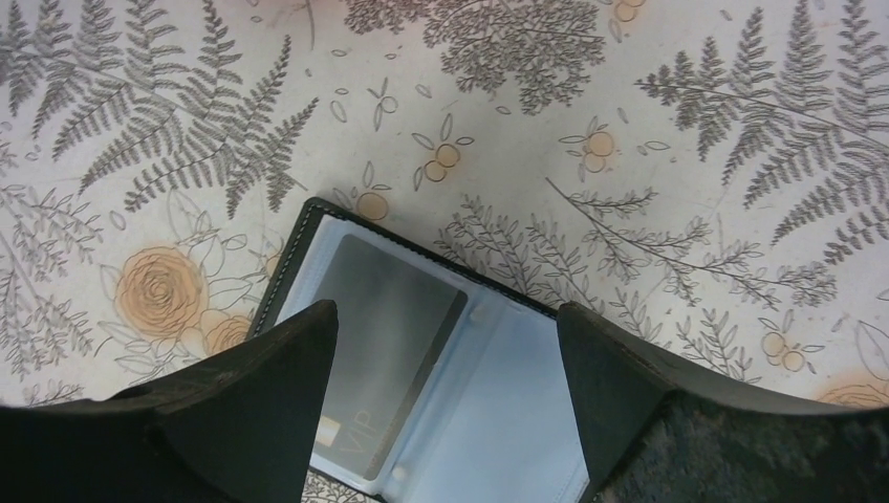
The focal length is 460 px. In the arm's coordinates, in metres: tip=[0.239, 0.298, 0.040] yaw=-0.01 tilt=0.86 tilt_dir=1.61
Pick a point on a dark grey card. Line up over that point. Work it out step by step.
Dark grey card: pixel (399, 306)
Where the gripper would land: (451, 303)
Gap right in the picture ≈ -0.019 m
Gap up in the picture ≈ -0.001 m
Picture right, in the arm's axes = (cos(yaw), sin(yaw)) = (cos(-0.01), sin(-0.01)) = (1.000, -0.010)
Picture up, in the arm's axes = (-sin(yaw), cos(yaw)) = (0.010, 1.000)
Move = gap right × picture right + gap up × picture up = -0.019 × (1.000, -0.010) + (-0.001) × (0.010, 1.000) = (-0.019, -0.001) m
New position = tip + move = (0.239, 0.298) + (-0.019, -0.001) = (0.220, 0.297) m
Distance to move = √((-0.019)² + (-0.001)²) = 0.019 m
Lined up to begin with (within 0.02 m)? 0.019 < 0.02, so yes
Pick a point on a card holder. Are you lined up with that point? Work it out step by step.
Card holder: pixel (449, 427)
Where the gripper would land: (451, 303)
Gap right in the picture ≈ -0.001 m
Gap up in the picture ≈ -0.049 m
Picture right, in the arm's axes = (cos(yaw), sin(yaw)) = (cos(-0.01), sin(-0.01)) = (1.000, -0.010)
Picture up, in the arm's axes = (-sin(yaw), cos(yaw)) = (0.010, 1.000)
Move = gap right × picture right + gap up × picture up = -0.001 × (1.000, -0.010) + (-0.049) × (0.010, 1.000) = (-0.001, -0.049) m
New position = tip + move = (0.239, 0.298) + (-0.001, -0.049) = (0.238, 0.249) m
Distance to move = √((-0.001)² + (-0.049)²) = 0.049 m
Lined up (within 0.02 m)? 0.049 ≥ 0.02, so no
